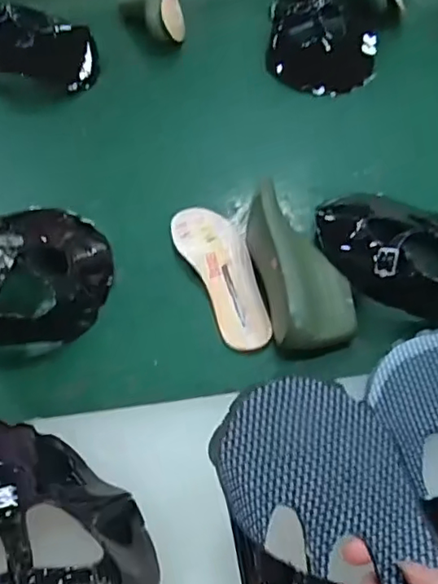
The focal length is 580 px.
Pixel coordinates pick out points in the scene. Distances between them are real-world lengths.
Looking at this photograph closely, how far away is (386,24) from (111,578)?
32.93 inches

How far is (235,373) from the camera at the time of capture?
1.695 ft

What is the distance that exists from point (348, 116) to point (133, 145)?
32.9 cm

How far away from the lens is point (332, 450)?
330mm

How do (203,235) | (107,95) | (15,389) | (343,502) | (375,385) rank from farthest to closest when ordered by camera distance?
(107,95)
(203,235)
(15,389)
(375,385)
(343,502)

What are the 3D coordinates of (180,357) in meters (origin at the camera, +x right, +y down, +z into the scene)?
(-0.036, 0.060, 0.531)

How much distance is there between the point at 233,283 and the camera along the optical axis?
568 mm

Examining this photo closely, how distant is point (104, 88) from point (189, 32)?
18.0 cm

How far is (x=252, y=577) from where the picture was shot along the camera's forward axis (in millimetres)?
220

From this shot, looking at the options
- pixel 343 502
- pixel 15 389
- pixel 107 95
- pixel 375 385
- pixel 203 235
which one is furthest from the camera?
pixel 107 95

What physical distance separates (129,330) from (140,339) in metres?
0.015

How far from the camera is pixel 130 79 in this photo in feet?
2.963

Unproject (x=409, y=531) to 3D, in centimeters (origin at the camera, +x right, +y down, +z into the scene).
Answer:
(10.8, 13.6, 32.3)

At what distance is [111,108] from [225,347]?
20.23 inches

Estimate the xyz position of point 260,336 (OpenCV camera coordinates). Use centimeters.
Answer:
(3.8, 4.2, 53.4)

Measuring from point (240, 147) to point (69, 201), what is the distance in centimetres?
27.8

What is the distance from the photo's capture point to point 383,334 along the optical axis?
0.545m

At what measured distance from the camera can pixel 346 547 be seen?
0.306 metres

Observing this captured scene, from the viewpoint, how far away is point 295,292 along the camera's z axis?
0.510m

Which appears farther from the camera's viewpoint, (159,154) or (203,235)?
(159,154)

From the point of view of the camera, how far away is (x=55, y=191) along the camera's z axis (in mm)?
869

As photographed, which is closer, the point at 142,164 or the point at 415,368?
the point at 415,368
